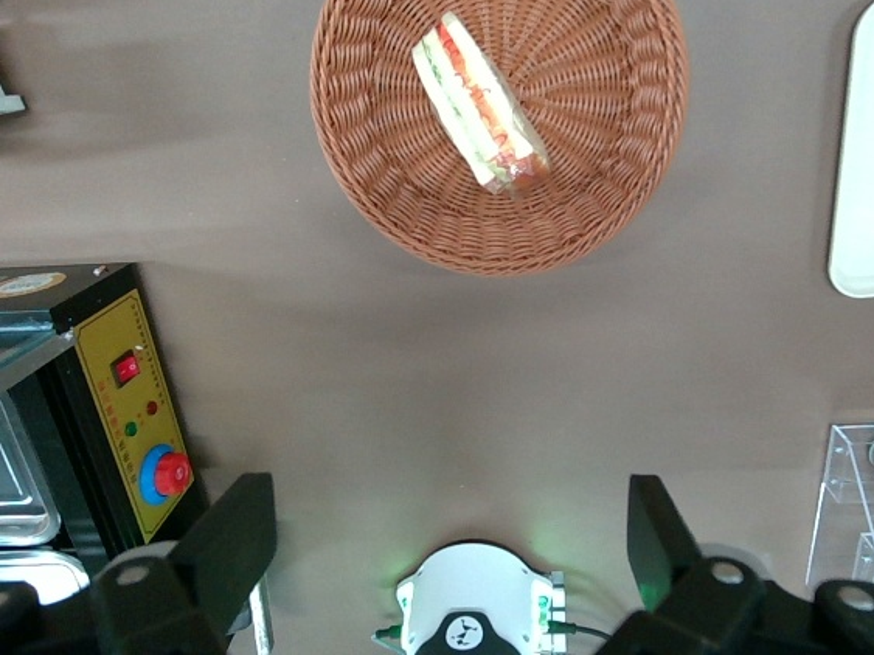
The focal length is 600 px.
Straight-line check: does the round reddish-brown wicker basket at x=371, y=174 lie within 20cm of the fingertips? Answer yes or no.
no
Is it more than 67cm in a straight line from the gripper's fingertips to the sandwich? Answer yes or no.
no
